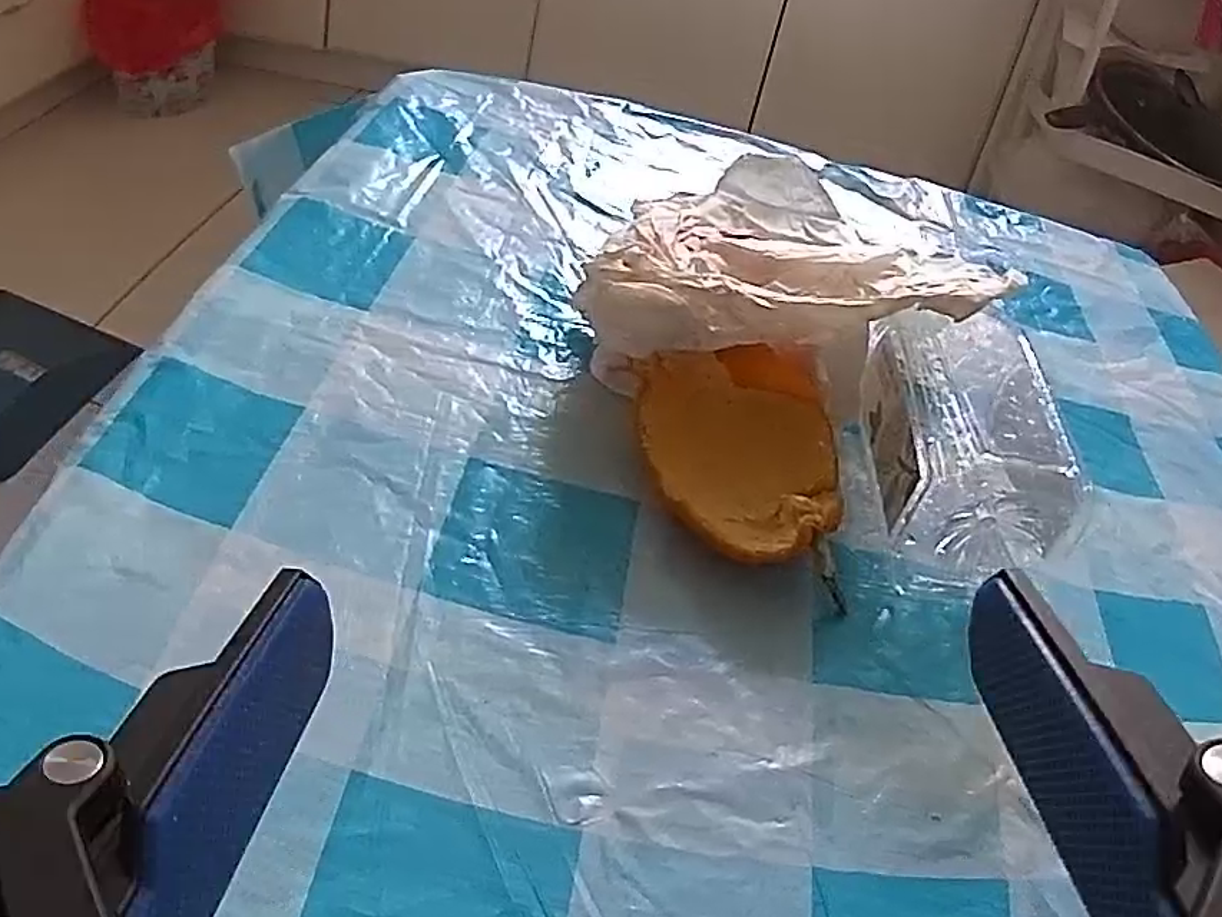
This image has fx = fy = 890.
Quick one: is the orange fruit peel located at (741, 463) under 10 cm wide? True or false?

true

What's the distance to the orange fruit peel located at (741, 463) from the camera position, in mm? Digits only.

269

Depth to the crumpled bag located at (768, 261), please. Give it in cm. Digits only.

30.0

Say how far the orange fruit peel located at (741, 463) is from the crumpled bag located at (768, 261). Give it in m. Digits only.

0.073

